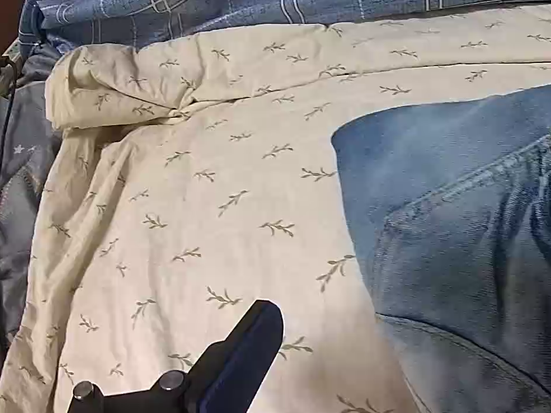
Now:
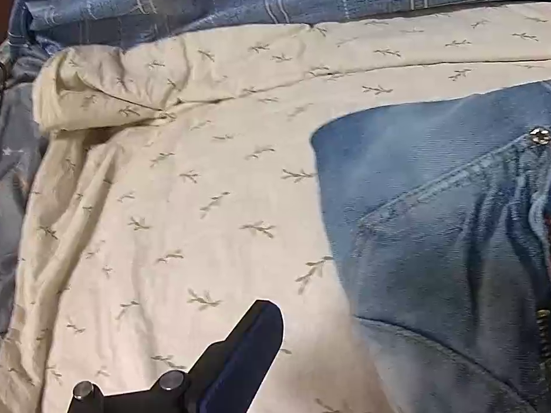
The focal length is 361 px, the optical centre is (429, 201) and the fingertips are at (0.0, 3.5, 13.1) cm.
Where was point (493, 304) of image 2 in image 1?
[518, 300]
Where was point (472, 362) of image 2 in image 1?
[498, 358]
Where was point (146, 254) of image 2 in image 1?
[162, 253]
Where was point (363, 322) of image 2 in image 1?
[387, 319]
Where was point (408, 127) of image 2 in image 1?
[429, 127]
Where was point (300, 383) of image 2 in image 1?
[322, 381]
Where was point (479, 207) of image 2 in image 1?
[504, 207]
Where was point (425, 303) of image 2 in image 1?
[450, 300]
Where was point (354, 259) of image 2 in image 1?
[379, 257]
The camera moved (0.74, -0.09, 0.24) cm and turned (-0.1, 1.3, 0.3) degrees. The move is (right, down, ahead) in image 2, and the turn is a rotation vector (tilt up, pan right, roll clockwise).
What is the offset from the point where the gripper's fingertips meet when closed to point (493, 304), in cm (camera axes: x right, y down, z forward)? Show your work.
In image 1: (518, 300)
Lens distortion: too large to triangulate
Depth ~ 13.0 cm
Right of the camera ~ 2.4 cm
Down from the camera ~ 3.9 cm
Offset = (right, down, depth) - fingertips = (2.4, 3.9, 13.0) - (0.0, 3.5, 13.1) = (2.4, 0.4, -0.1) cm
Between the fingers? maybe
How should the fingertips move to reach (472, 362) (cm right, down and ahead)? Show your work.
In image 1: (498, 358)
Lens distortion: too large to triangulate
Depth ~ 12.4 cm
Right of the camera ~ 1.6 cm
Down from the camera ~ 6.0 cm
Offset = (right, down, depth) - fingertips = (1.6, 6.0, 12.4) - (0.0, 3.5, 13.1) = (1.6, 2.5, -0.7) cm
Between the fingers? no
